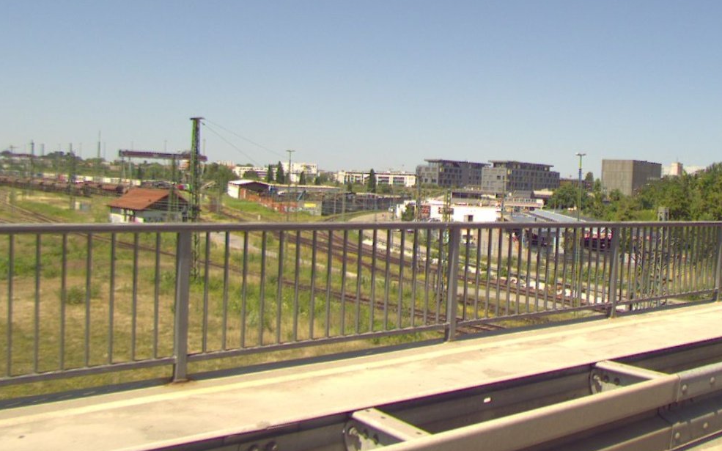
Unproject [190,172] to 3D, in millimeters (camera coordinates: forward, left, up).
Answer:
(62987, 14132, 4341)

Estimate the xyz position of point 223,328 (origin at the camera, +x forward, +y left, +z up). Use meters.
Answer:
(47.83, 8.68, -6.27)

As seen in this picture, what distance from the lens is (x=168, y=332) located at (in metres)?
45.5

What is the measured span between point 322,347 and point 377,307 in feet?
56.1

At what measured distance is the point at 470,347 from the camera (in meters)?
39.7

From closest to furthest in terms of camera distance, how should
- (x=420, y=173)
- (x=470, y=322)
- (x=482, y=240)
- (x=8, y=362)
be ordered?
(x=482, y=240), (x=8, y=362), (x=470, y=322), (x=420, y=173)

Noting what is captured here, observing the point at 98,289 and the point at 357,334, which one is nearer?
the point at 357,334

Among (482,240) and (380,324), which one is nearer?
(482,240)

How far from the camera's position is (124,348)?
4105cm

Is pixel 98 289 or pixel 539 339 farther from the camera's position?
pixel 98 289

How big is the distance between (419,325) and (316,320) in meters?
7.27

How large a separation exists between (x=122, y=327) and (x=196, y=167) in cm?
1956

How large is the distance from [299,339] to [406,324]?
21.6 feet

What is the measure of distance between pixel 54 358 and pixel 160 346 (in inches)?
208

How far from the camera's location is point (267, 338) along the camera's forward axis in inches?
1733

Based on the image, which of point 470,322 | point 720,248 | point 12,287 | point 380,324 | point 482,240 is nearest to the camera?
point 482,240

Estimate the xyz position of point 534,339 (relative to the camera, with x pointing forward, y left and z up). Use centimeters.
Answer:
(4606, -1119, -704)

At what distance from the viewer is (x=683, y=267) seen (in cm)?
838

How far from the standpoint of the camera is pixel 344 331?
4561cm

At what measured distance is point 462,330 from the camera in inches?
1963

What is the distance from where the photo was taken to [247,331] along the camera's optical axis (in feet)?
150

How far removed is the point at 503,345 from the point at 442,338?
588 centimetres

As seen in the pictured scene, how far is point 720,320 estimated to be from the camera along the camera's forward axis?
7.53 m
